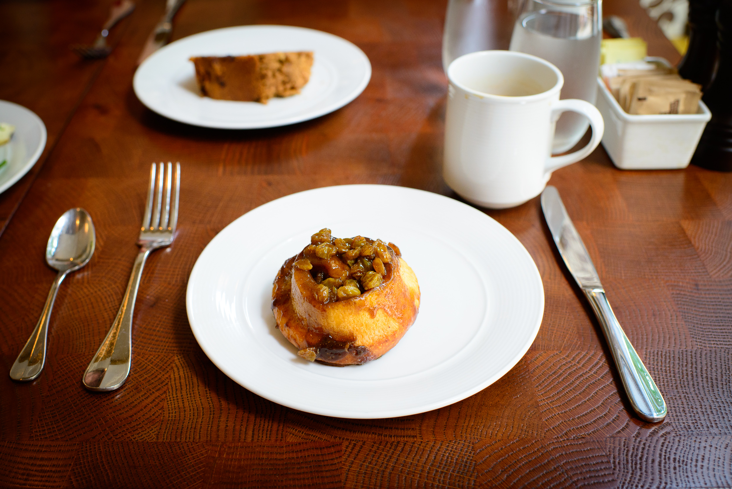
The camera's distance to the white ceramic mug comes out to 0.436 meters.
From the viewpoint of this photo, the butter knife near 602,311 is 0.403 meters away.
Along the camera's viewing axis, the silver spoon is 0.445 meters out.
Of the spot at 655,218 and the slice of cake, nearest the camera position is the spot at 655,218.
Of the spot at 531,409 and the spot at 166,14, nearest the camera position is the spot at 531,409.
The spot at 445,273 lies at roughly 0.418 meters from the camera.
